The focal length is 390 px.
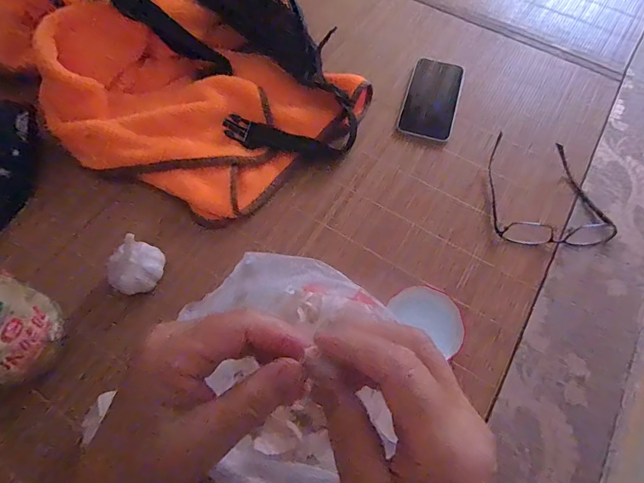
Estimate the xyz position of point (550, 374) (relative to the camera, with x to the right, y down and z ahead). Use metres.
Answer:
(0.230, 0.134, 0.386)

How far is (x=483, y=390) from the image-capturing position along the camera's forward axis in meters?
0.38

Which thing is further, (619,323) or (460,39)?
(460,39)

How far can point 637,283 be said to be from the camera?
1.390 feet

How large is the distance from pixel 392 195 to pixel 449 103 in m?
0.18

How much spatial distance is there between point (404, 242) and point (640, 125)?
38.4 cm

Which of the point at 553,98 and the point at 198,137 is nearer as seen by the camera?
the point at 198,137

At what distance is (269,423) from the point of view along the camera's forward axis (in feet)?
1.06

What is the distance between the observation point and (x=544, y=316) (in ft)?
1.35

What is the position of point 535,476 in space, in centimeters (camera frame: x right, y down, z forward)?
(19.3, 21.1, 34.8)

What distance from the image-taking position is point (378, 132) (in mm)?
520

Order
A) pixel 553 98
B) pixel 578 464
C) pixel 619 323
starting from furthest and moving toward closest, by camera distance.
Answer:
pixel 553 98, pixel 619 323, pixel 578 464

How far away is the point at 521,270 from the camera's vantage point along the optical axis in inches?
17.16

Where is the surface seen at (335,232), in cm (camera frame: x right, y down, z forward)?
(1.6, -1.0, 45.5)

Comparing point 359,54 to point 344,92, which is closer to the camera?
point 344,92

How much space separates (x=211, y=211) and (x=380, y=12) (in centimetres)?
44.7

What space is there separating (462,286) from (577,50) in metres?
0.46

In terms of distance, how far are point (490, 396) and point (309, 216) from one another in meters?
0.27

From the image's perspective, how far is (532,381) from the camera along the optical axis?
38.2cm

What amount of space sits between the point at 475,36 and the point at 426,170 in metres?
0.29

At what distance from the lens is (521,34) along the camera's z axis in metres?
0.62

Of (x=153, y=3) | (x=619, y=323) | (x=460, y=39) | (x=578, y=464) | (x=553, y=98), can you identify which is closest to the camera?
(x=578, y=464)

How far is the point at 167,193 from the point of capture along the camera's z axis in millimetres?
470
